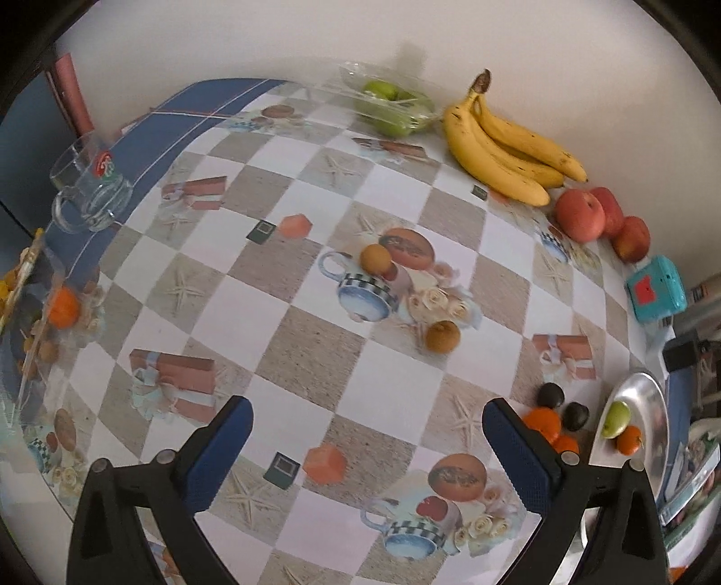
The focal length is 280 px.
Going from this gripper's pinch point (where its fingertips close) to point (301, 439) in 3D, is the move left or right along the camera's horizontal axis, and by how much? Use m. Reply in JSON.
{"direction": "left", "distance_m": 0.046}

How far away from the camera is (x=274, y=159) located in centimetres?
26.7

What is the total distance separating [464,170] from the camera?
0.988 ft

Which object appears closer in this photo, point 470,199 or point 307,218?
point 307,218

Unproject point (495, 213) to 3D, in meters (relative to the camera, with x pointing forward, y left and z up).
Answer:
(0.276, -0.149, 0.117)

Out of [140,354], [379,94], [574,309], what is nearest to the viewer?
[140,354]

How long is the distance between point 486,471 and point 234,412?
7.88 inches

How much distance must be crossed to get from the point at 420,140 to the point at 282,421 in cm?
36.9

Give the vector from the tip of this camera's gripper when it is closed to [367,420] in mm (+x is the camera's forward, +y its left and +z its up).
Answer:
(63, -2, -42)

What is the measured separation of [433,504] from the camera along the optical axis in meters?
0.173

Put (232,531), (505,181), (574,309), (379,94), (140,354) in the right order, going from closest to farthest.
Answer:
(232,531) < (140,354) < (574,309) < (505,181) < (379,94)

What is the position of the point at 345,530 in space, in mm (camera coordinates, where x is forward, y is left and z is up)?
(160, 14, -159)

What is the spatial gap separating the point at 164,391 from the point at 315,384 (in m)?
0.130

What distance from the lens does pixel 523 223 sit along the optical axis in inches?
10.97

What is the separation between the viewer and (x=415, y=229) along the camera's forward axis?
255 mm

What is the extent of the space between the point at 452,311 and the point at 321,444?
0.497ft

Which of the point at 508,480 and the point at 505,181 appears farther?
the point at 505,181

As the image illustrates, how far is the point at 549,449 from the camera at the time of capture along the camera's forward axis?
0.067 metres

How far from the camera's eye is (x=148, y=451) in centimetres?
15.7

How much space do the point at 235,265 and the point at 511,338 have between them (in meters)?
0.256

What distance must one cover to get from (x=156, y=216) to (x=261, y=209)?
134 mm

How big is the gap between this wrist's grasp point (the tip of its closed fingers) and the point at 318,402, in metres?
0.076

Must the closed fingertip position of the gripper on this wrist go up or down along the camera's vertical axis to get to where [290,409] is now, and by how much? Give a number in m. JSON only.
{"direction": "down", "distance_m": 0.033}

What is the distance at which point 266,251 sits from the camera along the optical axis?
23.1 cm

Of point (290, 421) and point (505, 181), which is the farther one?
point (505, 181)

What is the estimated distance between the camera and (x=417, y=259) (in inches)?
9.61

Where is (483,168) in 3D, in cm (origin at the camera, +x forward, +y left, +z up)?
(27.5, -14.1, 17.7)
